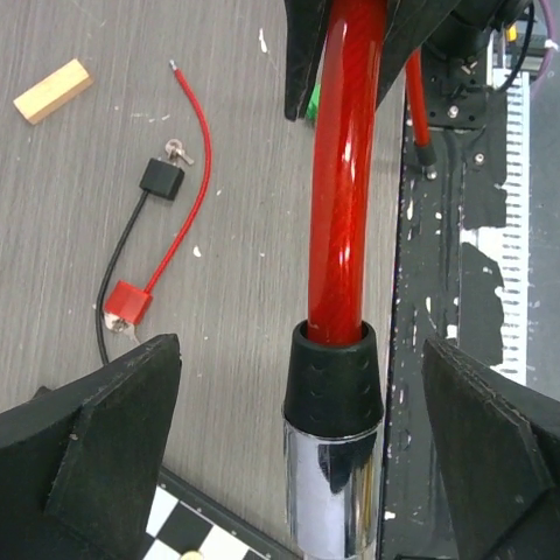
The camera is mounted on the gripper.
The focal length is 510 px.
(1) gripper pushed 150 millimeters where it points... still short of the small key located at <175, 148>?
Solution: yes
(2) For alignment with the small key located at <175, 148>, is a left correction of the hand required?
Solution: yes
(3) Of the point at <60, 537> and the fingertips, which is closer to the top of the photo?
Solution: the fingertips
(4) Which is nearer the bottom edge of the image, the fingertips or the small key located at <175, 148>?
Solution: the fingertips
